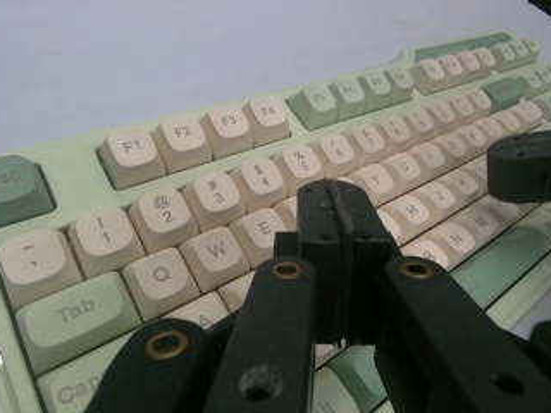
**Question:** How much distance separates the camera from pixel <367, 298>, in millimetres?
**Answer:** 79 millimetres.

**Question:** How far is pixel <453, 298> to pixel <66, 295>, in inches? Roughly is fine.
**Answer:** 4 inches.

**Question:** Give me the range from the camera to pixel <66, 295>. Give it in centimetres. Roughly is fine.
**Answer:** 10 centimetres.

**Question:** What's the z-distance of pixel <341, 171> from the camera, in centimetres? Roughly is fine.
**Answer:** 16 centimetres.

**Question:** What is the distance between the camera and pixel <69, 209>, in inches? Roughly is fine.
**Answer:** 5 inches.

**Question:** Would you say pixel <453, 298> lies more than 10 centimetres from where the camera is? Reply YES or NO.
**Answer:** NO.

